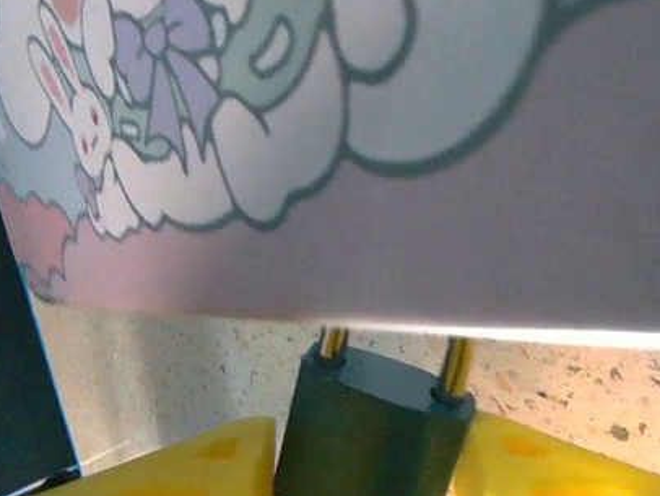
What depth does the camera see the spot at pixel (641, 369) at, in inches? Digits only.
4.5
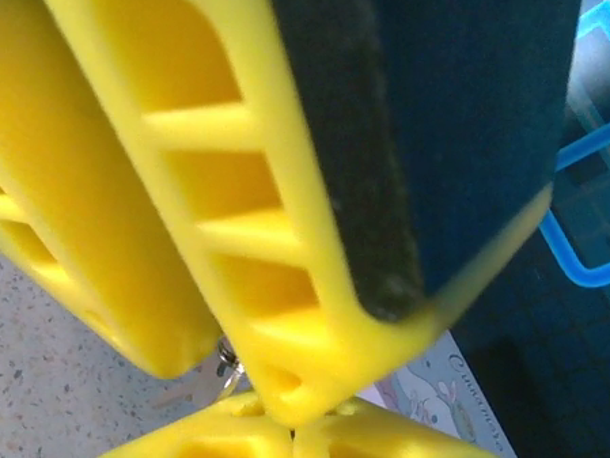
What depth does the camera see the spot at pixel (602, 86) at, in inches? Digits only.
19.7
